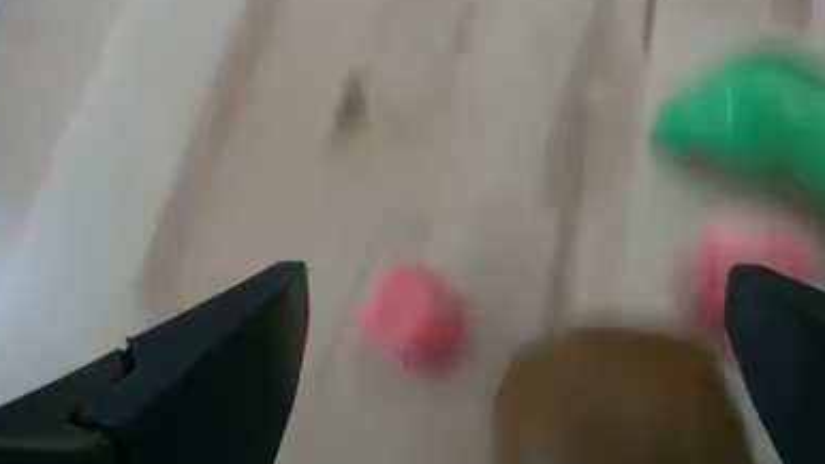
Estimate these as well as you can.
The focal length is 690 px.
Operator: Looking at the picture, would you say the green elongated toy vegetable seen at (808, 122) is left or right of the pink ball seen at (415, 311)?
Robot: right
Operator: For the gripper to move toward the pink ball, is the correct image-space direction up or down?
Robot: down
Operator: To reach the green elongated toy vegetable in this image, which way should the pink ball go vertically?
Robot: up
